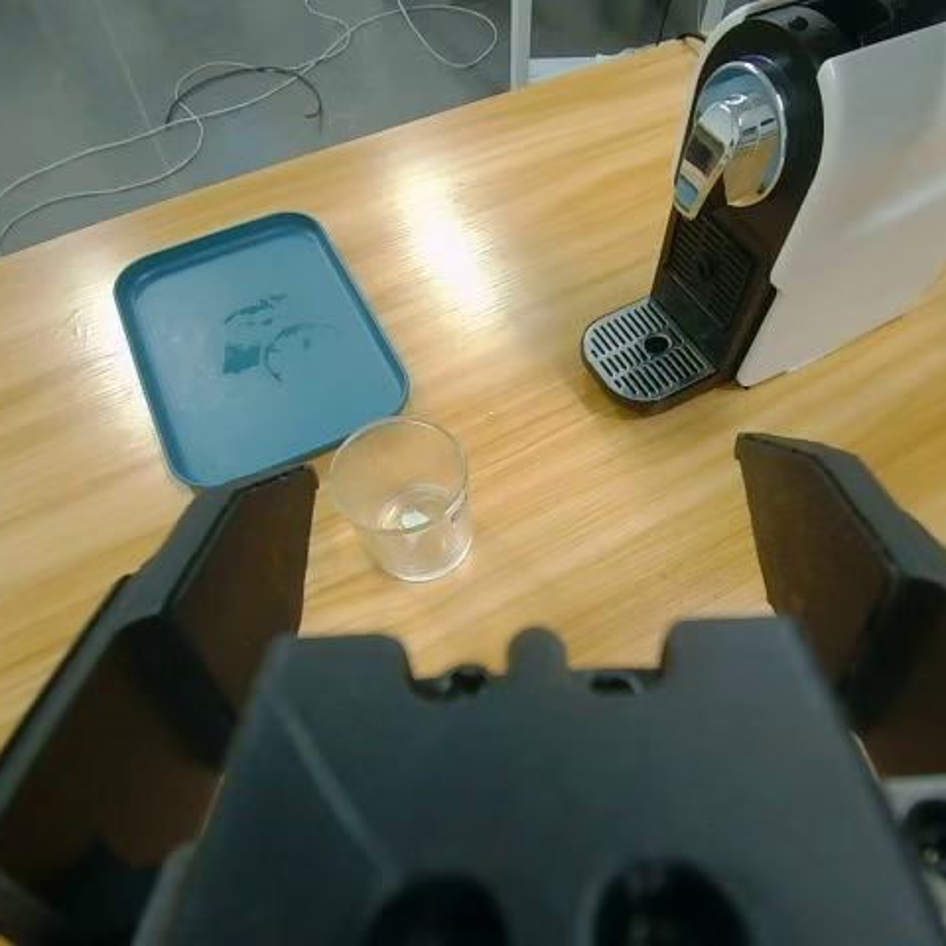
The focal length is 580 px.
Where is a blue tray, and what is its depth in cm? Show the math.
Position in the image: (253, 345)
Endpoints: (141, 386), (367, 308)
Size in the image = sqrt((367 - 141)**2 + (386 - 308)**2) = 239 px
True size ~ 17.3 cm
Distance = focal length * true size / size in the image = 580 * 17.3 / 239 = 42.0 cm
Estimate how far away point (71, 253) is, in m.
0.488
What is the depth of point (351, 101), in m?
1.817
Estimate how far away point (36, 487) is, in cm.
39.5
